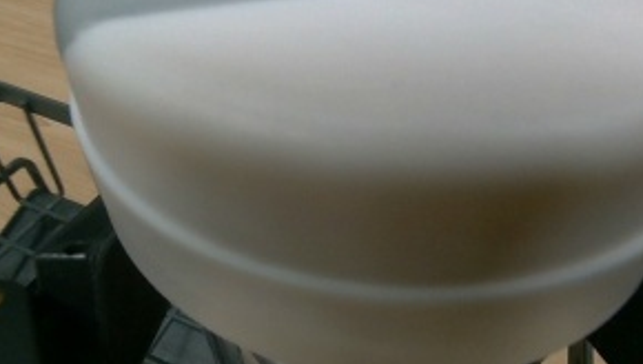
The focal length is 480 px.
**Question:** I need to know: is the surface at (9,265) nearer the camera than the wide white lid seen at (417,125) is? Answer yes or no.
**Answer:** No

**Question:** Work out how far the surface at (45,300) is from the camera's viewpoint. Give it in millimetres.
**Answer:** About 68 mm

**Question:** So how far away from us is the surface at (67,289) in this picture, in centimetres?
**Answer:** About 6.7 cm

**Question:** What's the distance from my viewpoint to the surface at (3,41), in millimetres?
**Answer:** About 397 mm

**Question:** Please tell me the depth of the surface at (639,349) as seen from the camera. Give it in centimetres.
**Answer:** About 7.5 cm

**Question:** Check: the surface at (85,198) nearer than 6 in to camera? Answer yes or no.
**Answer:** No

